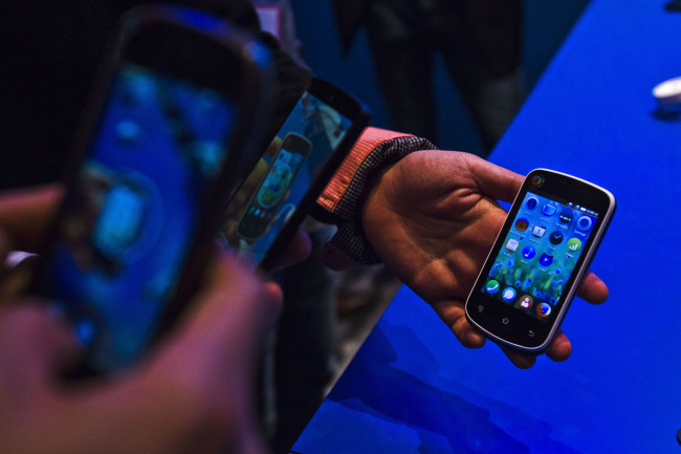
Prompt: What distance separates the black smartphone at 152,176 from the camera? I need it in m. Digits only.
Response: 0.258

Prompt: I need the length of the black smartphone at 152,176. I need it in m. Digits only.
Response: 0.125

